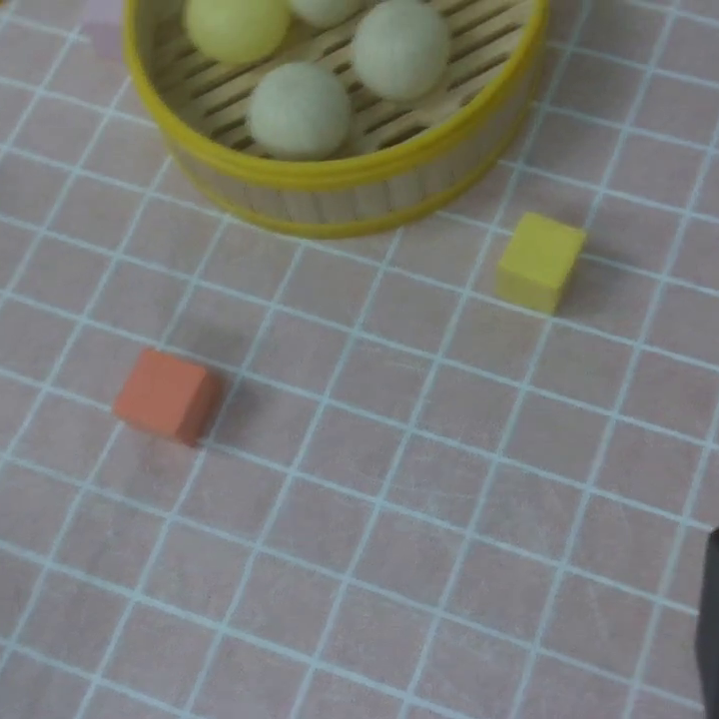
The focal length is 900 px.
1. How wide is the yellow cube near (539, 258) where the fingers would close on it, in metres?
~0.034 meters.
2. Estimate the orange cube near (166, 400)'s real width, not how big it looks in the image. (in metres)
~0.045 meters.
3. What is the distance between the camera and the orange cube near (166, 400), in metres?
~0.449 meters.
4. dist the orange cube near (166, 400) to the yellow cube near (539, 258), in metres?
~0.198 meters.
